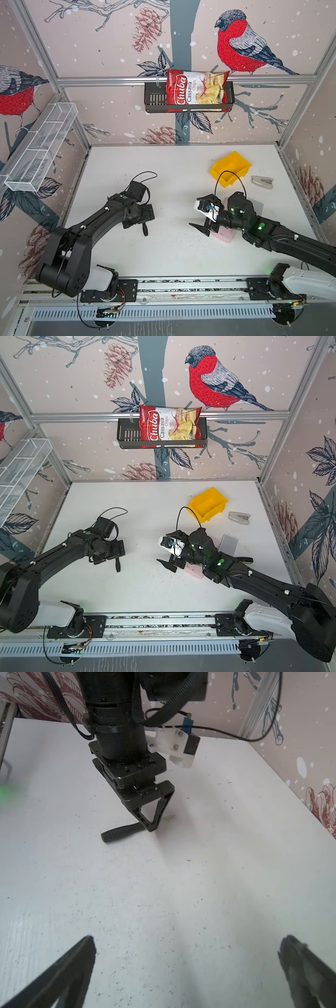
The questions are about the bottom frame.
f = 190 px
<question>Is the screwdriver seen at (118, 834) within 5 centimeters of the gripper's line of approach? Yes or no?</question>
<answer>No.</answer>
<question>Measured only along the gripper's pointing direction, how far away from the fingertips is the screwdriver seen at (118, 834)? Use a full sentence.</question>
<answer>Depth-wise, along the approach, the screwdriver seen at (118, 834) lies in front of the fingers by 21.9 centimeters.</answer>
